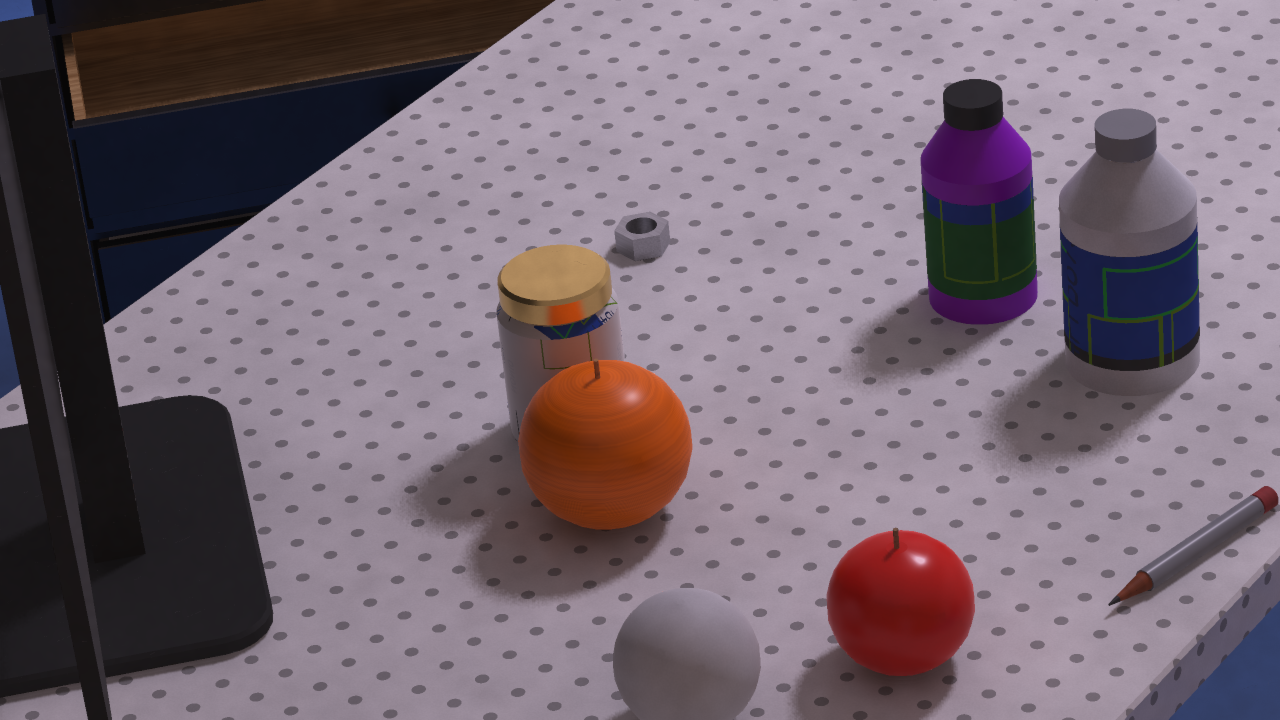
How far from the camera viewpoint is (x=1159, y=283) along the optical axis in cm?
209.1

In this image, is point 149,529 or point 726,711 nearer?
point 726,711

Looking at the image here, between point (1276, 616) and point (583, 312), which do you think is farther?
point (1276, 616)

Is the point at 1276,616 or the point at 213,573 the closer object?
the point at 213,573

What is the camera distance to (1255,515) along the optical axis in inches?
79.56

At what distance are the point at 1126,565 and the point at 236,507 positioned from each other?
43.8 cm

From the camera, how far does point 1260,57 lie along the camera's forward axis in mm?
2399

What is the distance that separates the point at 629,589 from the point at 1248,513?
0.970ft

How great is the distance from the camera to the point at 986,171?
2147mm

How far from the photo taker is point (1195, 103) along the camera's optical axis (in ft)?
7.751

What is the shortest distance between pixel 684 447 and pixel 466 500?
12.4 cm

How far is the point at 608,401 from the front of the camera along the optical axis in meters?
2.027

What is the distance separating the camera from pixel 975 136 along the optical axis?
7.044 feet

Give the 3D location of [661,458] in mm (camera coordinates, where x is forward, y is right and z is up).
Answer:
(2030, 10, -47)

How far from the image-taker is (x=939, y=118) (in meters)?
2.374

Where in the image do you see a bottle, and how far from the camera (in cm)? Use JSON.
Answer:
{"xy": [1129, 263], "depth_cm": 208.3}

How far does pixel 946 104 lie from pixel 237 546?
1.380ft

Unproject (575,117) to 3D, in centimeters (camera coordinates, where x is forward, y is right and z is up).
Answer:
(241.1, -3.7, 13.7)
